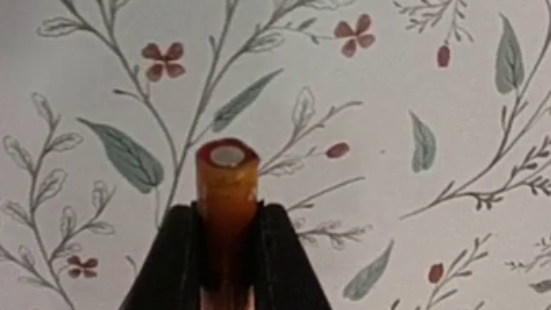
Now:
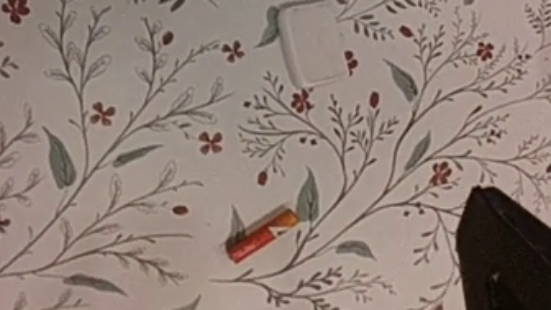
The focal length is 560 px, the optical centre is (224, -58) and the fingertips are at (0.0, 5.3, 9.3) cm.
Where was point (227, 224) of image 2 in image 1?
[409, 141]
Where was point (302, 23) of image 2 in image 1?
out of view
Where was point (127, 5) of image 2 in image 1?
out of view
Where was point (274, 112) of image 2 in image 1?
out of view
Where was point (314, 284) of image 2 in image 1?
[529, 164]
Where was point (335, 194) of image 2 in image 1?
[541, 38]
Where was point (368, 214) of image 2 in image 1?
out of view
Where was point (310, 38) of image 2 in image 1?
out of view
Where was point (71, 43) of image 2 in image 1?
out of view
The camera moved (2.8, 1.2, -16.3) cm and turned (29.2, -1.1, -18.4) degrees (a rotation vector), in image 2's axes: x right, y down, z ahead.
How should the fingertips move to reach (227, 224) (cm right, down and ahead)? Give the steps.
In image 1: (409, 141)
Lens distortion: large, but it mostly cancels out here
Corrected for the turn = (409, 141) rotated by (-29.2, 1.1, 18.4) degrees = (343, 669)
Shift in y = 669 − 224 = 445 px
Pixels from centre = 669 − (-58) = 727 px
Depth = (focal length × move down − pixels from centre × move ahead) ÷ shift = (560 × 1.2 − 727 × (-16.3)) ÷ 445 = (672 − (-11850.1)) ÷ 445 = 12522.1 ÷ 445 = 28.1 cm
Right of the camera ≈ 0.2 cm
Down from the camera ≈ 15.5 cm
Offset = (right, down, depth) − fingertips = (0.2, 15.5, 28.1) − (0.0, 5.3, 9.3) = (0.2, 10.2, 18.8) cm
Between the fingers? no
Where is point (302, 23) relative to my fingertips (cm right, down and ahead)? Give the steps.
In image 1: out of view, so can't triangulate
Depth by eye ≈ 32.6 cm
Right of the camera = (x − centre x) × depth ÷ focal length = (302 − 224) × 32.6 ÷ 560 = 4.5 cm
Down from the camera = (y − centre y) × depth ÷ focal length = (23 − (-58)) × 32.6 ÷ 560 = 4.7 cm
Offset = (right, down, depth) − fingertips = (4.5, 4.7, 32.6) − (0.0, 5.3, 9.3) = (4.5, -0.6, 23.3) cm
Between the fingers? no
